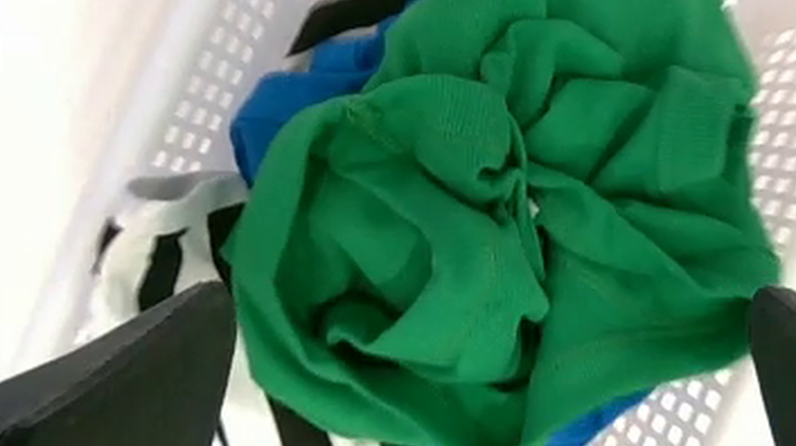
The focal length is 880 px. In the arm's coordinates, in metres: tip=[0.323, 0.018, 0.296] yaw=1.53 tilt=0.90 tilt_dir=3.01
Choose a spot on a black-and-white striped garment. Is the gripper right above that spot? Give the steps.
Black-and-white striped garment: at (158, 248)
Spot straight below the gripper: (454, 261)
Gap right in the image ≈ -0.102 m
Gap up in the image ≈ 0.002 m
Image right, in the arm's axes = (cos(yaw), sin(yaw)) = (cos(1.53), sin(1.53)) = (0.041, 0.999)
Image up, in the arm's axes = (-sin(yaw), cos(yaw)) = (-0.999, 0.041)
Move = gap right * image right + gap up * image up = -0.102 * (0.041, 0.999) + 0.002 * (-0.999, 0.041) = (-0.006, -0.102) m
Target = tip + move = (0.323, 0.018) + (-0.006, -0.102) = (0.317, -0.084) m
Length of the move = sqrt((-0.006)^2 + (-0.102)^2) = 0.102 m
Lined up (within 0.02 m)? 0.102 >= 0.02, so no
